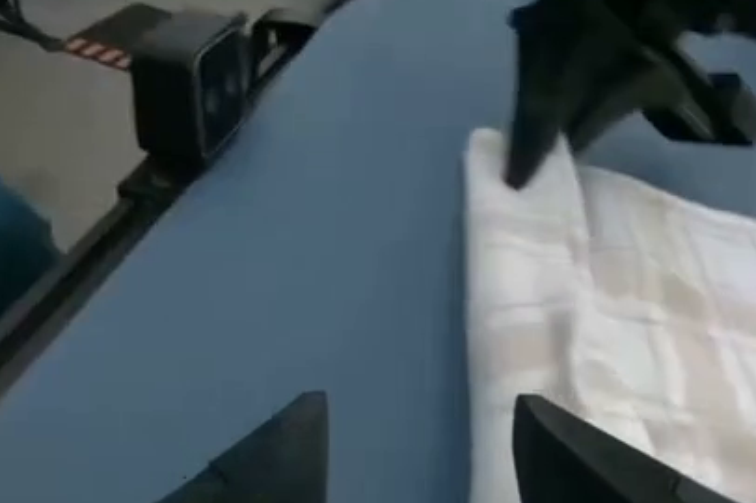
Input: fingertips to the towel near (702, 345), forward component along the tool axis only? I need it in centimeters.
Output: 12.6 cm.
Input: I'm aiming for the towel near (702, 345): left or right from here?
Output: Right.
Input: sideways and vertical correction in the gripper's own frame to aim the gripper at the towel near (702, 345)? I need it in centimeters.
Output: Right by 12.5 cm, down by 4.3 cm.
